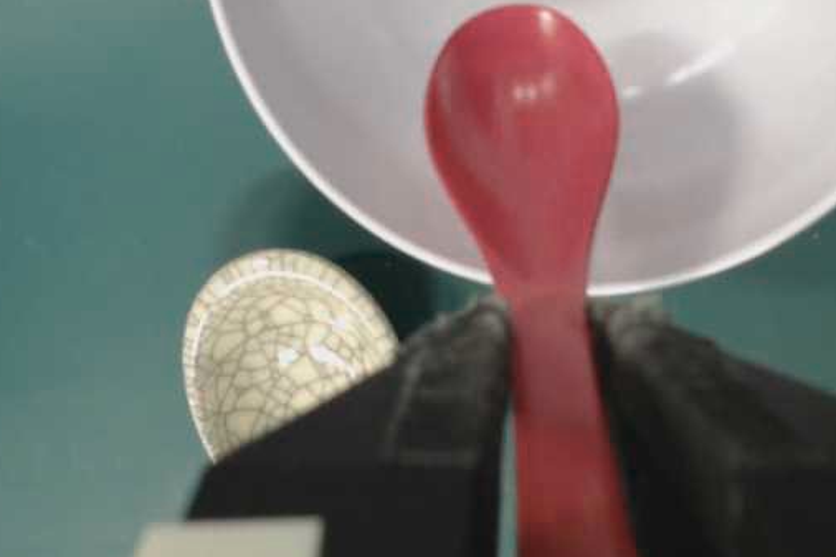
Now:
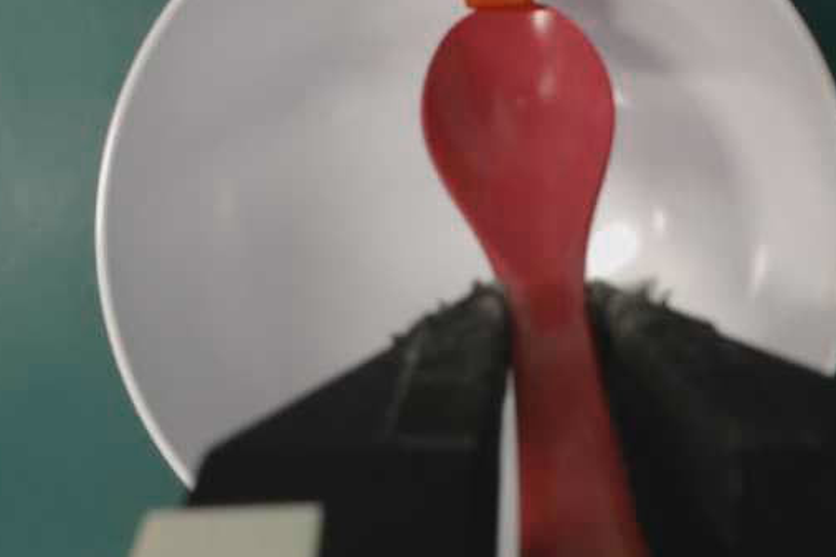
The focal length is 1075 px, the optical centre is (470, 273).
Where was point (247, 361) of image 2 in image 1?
[337, 31]
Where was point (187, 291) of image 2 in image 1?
out of view
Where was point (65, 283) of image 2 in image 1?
out of view
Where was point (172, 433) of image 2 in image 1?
[266, 94]
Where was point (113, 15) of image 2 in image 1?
out of view
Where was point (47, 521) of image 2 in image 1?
[129, 180]
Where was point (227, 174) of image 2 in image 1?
out of view
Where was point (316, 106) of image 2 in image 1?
out of view
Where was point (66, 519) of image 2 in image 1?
[148, 180]
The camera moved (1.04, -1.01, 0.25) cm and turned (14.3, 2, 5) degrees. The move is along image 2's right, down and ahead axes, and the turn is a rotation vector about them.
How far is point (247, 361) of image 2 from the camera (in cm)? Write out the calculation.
In image 1: (337, 31)
Lens distortion: small
Without the rotation = (337, 31) rotated by (-14.3, -2, -5) degrees = (293, 316)
Disparity in x = 293 - 247 = 46 px
Pixels from centre = 293 - 470 = -177 px
Depth = (focal length * move right - pixels from centre * move ahead) / disparity = (1075 * 1.04 - (-177) * 0.25) / 46 = (1118 - (-44.25)) / 46 = 1162.25 / 46 = 25.3 cm
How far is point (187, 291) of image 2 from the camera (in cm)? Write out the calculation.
In image 1: out of view, so can't triangulate
Depth by eye ~ 24.0 cm
